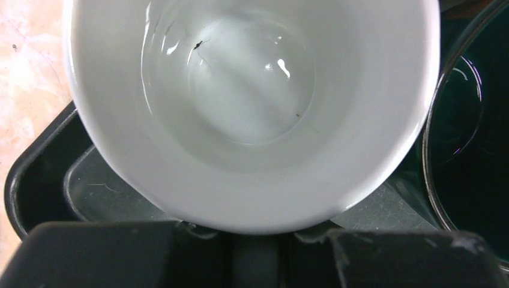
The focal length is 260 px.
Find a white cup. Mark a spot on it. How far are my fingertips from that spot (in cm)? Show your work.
Where the fingertips would meet: pixel (258, 177), depth: about 14.9 cm
White cup: pixel (253, 101), depth: about 13.3 cm
Forward = object depth - fingertip depth = 13.3 - 14.9 = -1.6 cm
Right of the fingertips: about -0.3 cm
Down from the fingertips: about -4.1 cm
Straight-line distance = sqrt(forward^2 + right^2 + down^2) = sqrt((-1.6)^2 + (-0.3)^2 + (-4.1)^2) = 4.4 cm
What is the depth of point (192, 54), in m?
0.121
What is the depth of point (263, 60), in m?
0.129
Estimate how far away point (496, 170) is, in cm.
13.9
